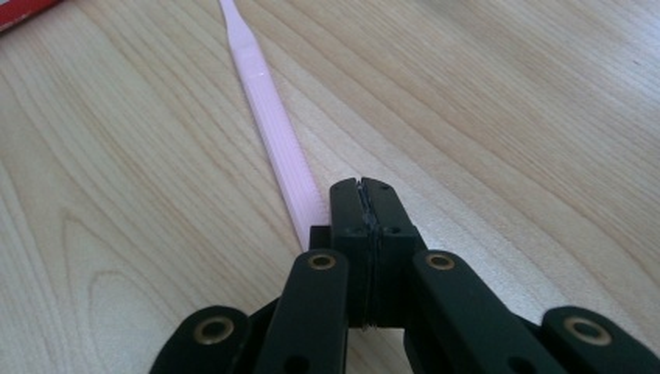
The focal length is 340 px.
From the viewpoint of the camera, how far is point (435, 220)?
0.118 metres

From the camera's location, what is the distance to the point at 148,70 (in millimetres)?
154

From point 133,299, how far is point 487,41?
0.172 meters

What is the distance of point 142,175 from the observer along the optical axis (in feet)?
0.439

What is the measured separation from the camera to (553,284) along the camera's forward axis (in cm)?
10.7

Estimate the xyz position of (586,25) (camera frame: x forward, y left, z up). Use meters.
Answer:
(0.143, -0.109, 0.068)

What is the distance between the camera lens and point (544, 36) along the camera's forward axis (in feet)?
0.469

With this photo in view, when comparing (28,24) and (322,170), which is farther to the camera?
(28,24)

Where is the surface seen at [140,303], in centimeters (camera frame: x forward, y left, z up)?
(11.5, 6.5, -4.0)

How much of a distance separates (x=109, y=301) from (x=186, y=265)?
0.093 feet

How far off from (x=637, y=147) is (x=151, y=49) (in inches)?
8.08

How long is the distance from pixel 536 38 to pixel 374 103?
0.076 m

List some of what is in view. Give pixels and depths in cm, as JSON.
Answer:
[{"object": "toothbrush", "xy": [268, 117], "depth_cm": 13.7}]

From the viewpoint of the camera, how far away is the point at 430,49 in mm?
145

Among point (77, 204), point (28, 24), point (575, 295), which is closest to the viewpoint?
point (575, 295)

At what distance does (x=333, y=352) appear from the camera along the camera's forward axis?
48mm

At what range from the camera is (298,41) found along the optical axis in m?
0.153

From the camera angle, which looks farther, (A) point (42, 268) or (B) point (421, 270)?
(A) point (42, 268)
